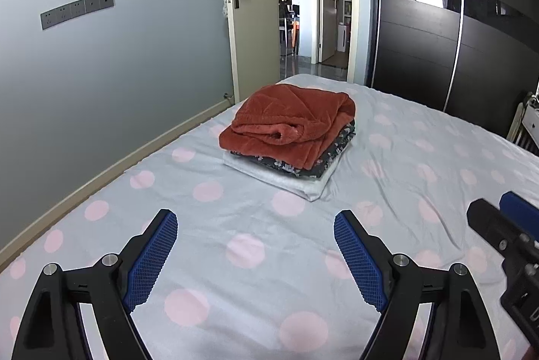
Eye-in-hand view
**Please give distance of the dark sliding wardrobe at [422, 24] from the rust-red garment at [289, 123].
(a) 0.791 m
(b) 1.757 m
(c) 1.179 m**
b

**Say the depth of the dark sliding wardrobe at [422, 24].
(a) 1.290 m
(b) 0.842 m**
a

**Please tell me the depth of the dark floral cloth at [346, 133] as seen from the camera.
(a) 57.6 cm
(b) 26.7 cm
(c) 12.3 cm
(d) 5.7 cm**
a

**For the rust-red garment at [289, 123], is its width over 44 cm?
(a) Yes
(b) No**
b

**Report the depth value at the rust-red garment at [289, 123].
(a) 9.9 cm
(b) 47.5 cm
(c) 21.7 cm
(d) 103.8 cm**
b

